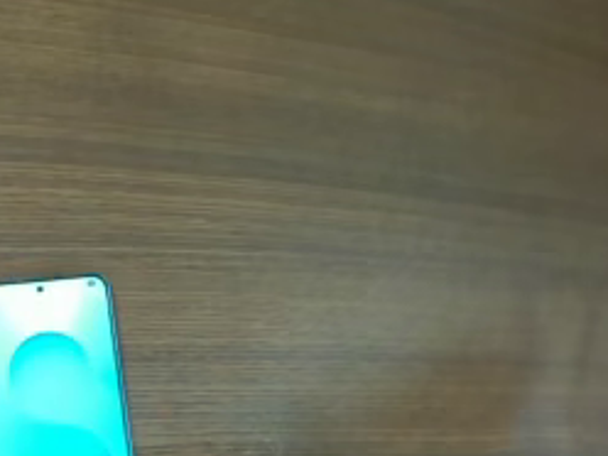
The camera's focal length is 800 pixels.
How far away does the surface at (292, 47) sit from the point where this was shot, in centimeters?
About 48.4 cm
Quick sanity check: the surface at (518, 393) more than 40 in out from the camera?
No
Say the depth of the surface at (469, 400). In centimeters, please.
About 49.7 cm
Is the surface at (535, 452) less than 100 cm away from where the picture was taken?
Yes
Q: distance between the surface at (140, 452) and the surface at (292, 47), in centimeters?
About 25.1 cm
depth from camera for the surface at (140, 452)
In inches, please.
About 15.0 in
